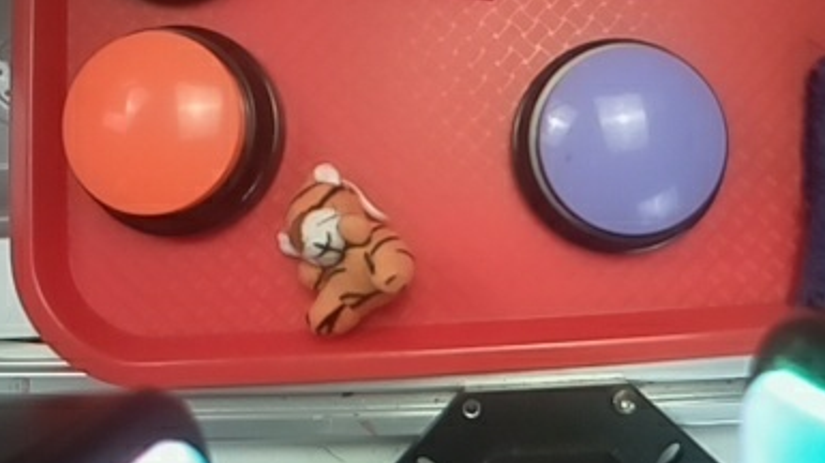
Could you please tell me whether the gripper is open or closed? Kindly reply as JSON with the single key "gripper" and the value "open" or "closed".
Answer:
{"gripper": "open"}
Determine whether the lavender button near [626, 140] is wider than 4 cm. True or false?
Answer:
True.
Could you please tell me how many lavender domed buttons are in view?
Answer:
One lavender button
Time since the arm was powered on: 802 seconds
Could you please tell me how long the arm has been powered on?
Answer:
802 seconds
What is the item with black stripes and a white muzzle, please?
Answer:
A small stuffed tiger
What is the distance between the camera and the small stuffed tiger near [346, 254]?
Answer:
Around 26.8 cm.
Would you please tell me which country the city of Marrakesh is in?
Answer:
Marrakesh is in Morocco.
